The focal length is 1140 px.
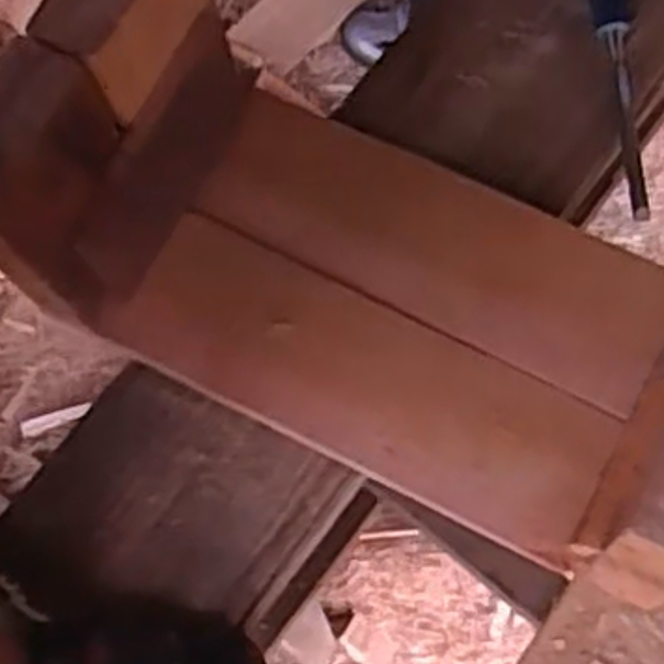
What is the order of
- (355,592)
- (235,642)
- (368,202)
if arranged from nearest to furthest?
(235,642), (368,202), (355,592)

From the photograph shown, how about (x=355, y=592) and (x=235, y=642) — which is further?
(x=355, y=592)

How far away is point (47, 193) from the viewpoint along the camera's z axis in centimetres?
53.6

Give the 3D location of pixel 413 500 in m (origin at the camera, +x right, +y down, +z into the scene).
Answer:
(0.047, 0.098, 0.652)

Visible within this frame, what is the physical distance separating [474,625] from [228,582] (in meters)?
0.725

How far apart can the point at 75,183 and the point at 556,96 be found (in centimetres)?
31.6

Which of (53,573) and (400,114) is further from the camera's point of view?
(400,114)

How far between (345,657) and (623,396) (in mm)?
751

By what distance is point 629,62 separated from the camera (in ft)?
2.353

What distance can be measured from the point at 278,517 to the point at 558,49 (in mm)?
337

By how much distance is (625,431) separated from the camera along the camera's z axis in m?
0.610

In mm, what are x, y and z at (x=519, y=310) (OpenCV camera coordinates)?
(109, -12, 663)

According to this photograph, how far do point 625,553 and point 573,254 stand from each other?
221mm

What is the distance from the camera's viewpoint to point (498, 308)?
2.180ft

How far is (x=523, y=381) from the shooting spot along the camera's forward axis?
2.079 feet

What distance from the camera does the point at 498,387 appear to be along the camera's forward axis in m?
0.637

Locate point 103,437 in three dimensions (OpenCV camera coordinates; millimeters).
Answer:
(-133, 62, 666)

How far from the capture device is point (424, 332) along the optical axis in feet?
2.172

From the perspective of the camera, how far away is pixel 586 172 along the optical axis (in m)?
0.718

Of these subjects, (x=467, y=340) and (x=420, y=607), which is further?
(x=420, y=607)

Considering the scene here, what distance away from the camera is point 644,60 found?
71.8cm

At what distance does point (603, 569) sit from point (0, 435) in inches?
37.16

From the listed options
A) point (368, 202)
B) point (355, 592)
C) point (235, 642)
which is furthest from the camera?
point (355, 592)
